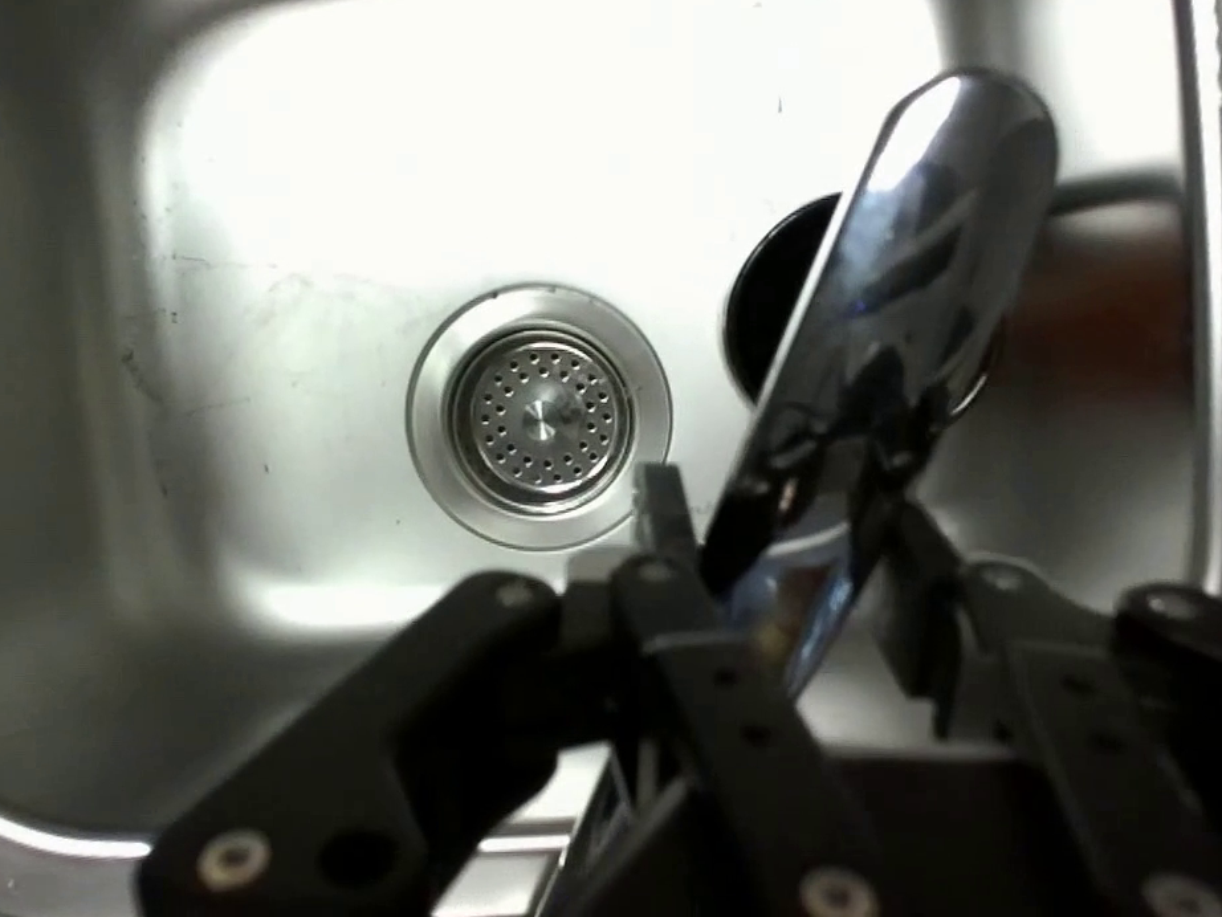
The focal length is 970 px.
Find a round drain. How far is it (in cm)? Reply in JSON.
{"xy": [540, 402], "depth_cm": 45.2}
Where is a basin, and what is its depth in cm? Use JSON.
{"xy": [174, 183], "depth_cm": 44.8}
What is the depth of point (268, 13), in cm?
44.0
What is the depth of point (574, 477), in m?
0.454
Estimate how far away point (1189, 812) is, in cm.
8.1
